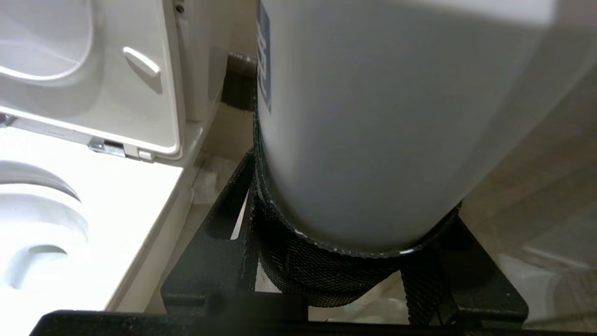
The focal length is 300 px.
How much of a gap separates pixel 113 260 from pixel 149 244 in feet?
0.161

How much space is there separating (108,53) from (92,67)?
0.138ft

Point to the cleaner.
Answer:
[382, 116]

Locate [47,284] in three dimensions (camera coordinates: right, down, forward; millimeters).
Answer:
(-437, 209, 525)

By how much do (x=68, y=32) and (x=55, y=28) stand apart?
0.051 feet

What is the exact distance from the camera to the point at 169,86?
37.4cm

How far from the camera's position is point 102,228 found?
0.420m

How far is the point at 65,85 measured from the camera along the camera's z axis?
39.7cm

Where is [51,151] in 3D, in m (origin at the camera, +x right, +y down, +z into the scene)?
(-0.376, -0.022, 0.460)

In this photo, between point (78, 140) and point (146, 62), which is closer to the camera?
point (146, 62)

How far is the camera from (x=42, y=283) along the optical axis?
52.4 cm

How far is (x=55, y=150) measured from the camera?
461 mm

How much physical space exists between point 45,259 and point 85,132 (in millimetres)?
272

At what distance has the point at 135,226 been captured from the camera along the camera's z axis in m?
0.433

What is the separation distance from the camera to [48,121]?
443mm

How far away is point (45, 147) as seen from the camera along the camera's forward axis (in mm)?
460

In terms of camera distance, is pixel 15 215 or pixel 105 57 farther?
pixel 15 215
